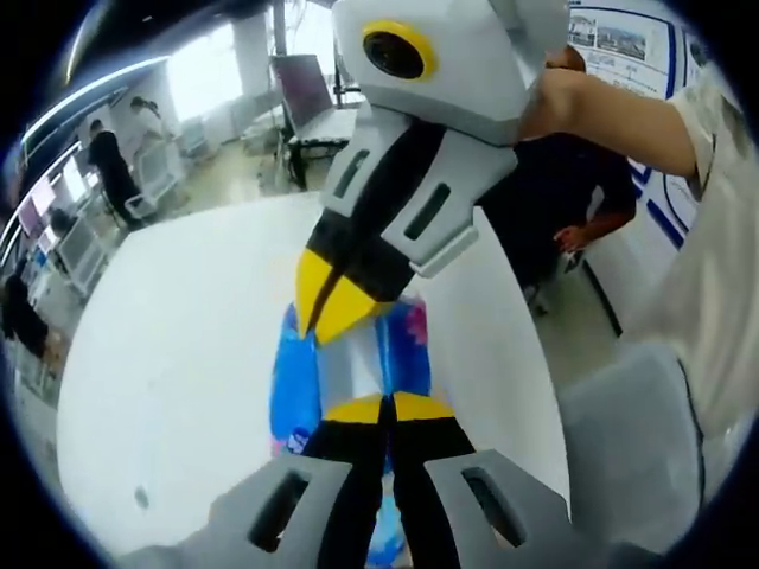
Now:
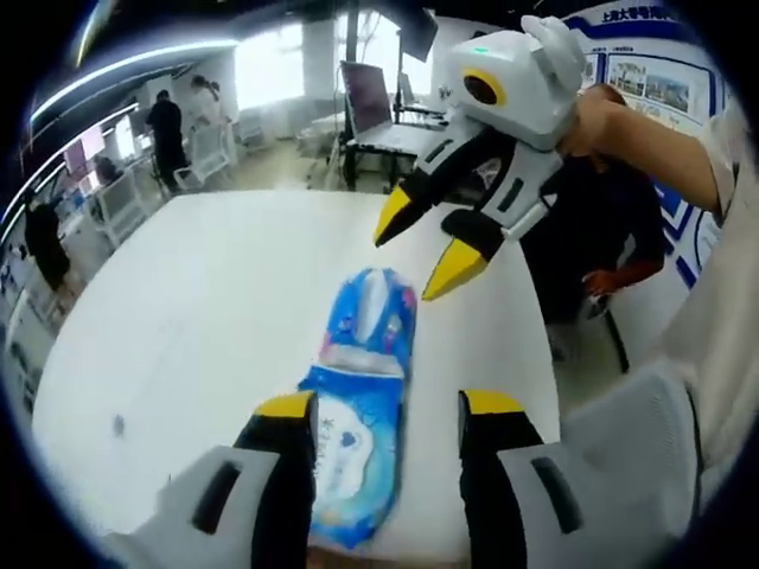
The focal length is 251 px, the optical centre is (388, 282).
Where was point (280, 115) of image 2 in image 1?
[222, 119]
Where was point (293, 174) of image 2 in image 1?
[244, 175]
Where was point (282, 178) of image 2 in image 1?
[234, 180]
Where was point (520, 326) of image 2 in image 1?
[501, 312]
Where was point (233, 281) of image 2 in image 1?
[201, 321]
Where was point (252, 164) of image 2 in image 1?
[201, 174]
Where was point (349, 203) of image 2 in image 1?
[301, 206]
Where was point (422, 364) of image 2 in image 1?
hidden
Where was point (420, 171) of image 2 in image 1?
moved
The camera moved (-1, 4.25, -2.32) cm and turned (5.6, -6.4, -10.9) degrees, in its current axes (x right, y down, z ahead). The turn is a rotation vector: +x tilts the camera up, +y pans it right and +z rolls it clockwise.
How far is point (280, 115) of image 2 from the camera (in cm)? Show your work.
Same point in image 1: (222, 119)
Lens distortion: too large to triangulate
Estimated depth ≈ 361.9 cm
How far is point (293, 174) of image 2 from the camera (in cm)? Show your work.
Same point in image 1: (244, 175)
Lens distortion: too large to triangulate
Estimated depth ≈ 274.7 cm
